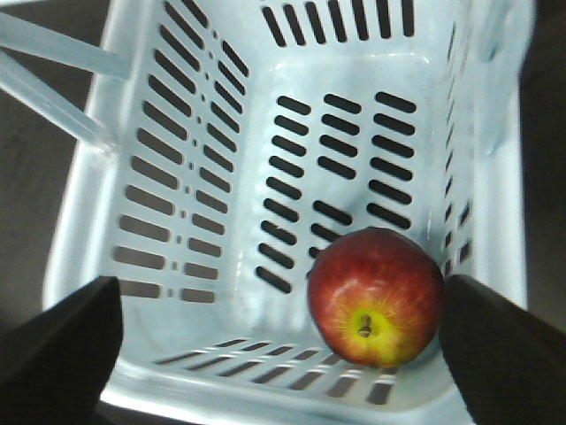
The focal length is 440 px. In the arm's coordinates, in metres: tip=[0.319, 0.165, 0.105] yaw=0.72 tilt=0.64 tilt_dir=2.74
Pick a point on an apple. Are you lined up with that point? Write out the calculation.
Apple: pixel (376, 287)
Spot straight below the gripper: (352, 302)
Gap right in the image ≈ 0.014 m
Gap up in the image ≈ 0.008 m
Image right, in the arm's axes = (cos(yaw), sin(yaw)) = (cos(0.72), sin(0.72)) = (0.752, 0.659)
Image up, in the arm's axes = (-sin(yaw), cos(yaw)) = (-0.659, 0.752)
Move = gap right × image right + gap up × image up = 0.014 × (0.752, 0.659) + 0.008 × (-0.659, 0.752) = (0.005, 0.015) m
Goal = tip + move = (0.319, 0.165) + (0.005, 0.015) = (0.324, 0.180) m
Distance to move = √(0.005² + 0.015²) = 0.016 m
Lined up (within 0.02 m)? 0.016 < 0.02, so yes
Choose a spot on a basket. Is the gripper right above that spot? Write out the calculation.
Basket: pixel (252, 132)
Spot straight below the gripper: (352, 302)
Gap right in the image ≈ -0.090 m
Gap up in the image ≈ 0.134 m
Image right, in the arm's axes = (cos(yaw), sin(yaw)) = (cos(0.72), sin(0.72)) = (0.752, 0.659)
Image up, in the arm's axes = (-sin(yaw), cos(yaw)) = (-0.659, 0.752)
Move = gap right × image right + gap up × image up = -0.090 × (0.752, 0.659) + 0.134 × (-0.659, 0.752) = (-0.156, 0.041) m
Goal = tip + move = (0.319, 0.165) + (-0.156, 0.041) = (0.163, 0.206) m
Distance to move = √((-0.156)² + 0.041²) = 0.161 m
Lined up (within 0.02 m)? 0.161 ≥ 0.02, so no
